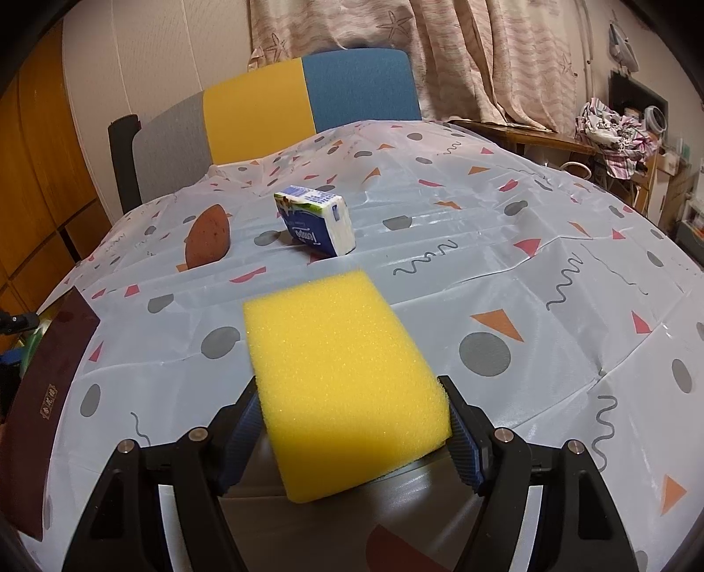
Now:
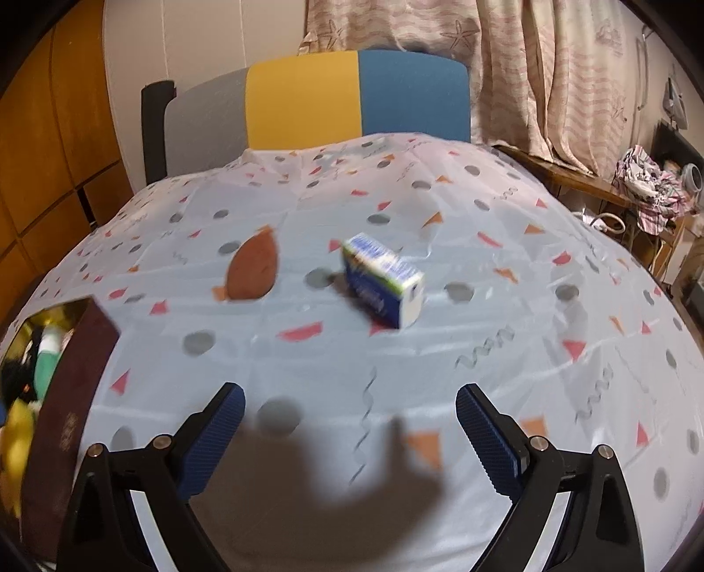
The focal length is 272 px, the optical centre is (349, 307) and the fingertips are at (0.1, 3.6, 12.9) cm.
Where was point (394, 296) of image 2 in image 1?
[316, 215]
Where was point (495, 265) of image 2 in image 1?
[437, 199]
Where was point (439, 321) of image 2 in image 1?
[376, 245]
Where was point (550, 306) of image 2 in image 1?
[498, 222]
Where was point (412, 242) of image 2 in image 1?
[352, 195]
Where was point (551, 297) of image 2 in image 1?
[499, 215]
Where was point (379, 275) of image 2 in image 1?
[302, 203]
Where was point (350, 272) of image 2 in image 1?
[288, 220]
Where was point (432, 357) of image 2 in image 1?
[368, 272]
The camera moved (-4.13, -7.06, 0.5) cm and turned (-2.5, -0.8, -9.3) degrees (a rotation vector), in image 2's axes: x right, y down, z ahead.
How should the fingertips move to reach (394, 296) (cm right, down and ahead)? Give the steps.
Match in image 1: (316, 215)
Lens distortion: small
Corrected for the turn = (316, 215) rotated by (2.5, 0.8, 9.3) degrees = (336, 198)
Shift in y = 198 - 296 = -98 px
Pixels from centre = 198 - 307 = -109 px
Depth = (focal length * move down - pixels from centre * move ahead) / shift = (272 * (-7.06) - (-109) * 0.5) / (-98) = (-1920.32 - (-54.5)) / (-98) = -1865.82 / (-98) = 19.0 cm
Right of the camera = (x - centre x) * depth / focal length = (394 - 349) * 19.0 / 272 = 3.1 cm
Down from the camera = (y - centre y) * depth / focal length = (296 - 307) * 19.0 / 272 = -0.8 cm
From the fingertips = (right, down, depth) - fingertips = (3.1, -0.8, 19.0) - (0.1, 3.6, 12.9) = (3.0, -4.4, 6.1) cm
Between the fingers? no
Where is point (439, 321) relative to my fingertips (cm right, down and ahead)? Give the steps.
Match in image 1: (376, 245)
Lens distortion: small
Corrected for the turn = (376, 245) rotated by (2.5, 0.8, 9.3) degrees = (391, 238)
Shift in y = 238 - 321 = -83 px
Pixels from centre = 238 - 307 = -69 px
Depth = (focal length * move down - pixels from centre * move ahead) / shift = (272 * (-7.06) - (-69) * 0.5) / (-83) = (-1920.32 - (-34.5)) / (-83) = -1885.82 / (-83) = 22.7 cm
Right of the camera ~ 7.9 cm
Down from the camera ~ 1.2 cm
From the fingertips = (right, down, depth) - fingertips = (7.9, 1.2, 22.7) - (0.1, 3.6, 12.9) = (7.8, -2.4, 9.8) cm
Between the fingers? no
